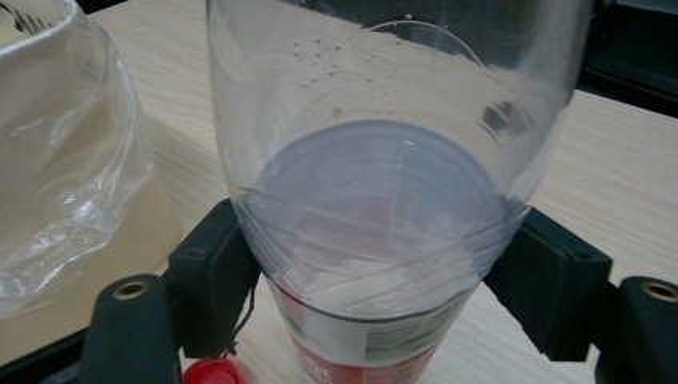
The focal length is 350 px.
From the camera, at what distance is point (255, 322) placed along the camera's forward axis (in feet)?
0.653

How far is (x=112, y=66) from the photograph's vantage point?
15.0 cm

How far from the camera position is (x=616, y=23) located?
2.858 ft

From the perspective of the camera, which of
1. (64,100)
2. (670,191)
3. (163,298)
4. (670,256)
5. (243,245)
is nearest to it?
(163,298)

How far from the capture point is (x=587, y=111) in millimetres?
332

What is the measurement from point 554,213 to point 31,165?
29.9cm

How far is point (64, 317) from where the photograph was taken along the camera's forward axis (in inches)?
6.94

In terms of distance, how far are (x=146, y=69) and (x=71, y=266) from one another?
1.023ft

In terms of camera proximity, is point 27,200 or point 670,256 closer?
point 27,200

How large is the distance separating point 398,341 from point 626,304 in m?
0.042

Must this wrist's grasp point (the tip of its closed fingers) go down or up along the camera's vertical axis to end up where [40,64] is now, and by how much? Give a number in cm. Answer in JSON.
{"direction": "up", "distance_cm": 5.1}

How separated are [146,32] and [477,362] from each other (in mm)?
506

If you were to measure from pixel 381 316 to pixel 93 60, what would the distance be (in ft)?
0.489

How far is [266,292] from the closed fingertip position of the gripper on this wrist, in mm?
125

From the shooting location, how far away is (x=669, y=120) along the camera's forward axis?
0.323 metres

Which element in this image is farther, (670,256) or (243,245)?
(670,256)

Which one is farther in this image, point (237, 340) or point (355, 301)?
point (237, 340)

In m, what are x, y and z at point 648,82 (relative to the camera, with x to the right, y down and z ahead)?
(0.680, -0.240, 0.758)

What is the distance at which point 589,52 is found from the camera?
2.757 feet

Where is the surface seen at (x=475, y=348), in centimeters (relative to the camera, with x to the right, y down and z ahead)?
(7.5, 8.6, 19.0)

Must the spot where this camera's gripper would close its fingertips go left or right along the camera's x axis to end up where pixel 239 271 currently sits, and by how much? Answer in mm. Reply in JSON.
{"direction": "left", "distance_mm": 32}

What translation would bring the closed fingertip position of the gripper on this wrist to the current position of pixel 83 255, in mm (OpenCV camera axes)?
(-114, 20, 30)

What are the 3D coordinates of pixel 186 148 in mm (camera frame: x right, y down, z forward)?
(-130, -37, 297)

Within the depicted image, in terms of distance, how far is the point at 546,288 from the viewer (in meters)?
0.074

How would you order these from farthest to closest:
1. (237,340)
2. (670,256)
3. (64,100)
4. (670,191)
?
(670,191) > (670,256) > (237,340) > (64,100)

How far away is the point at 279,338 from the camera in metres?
0.193
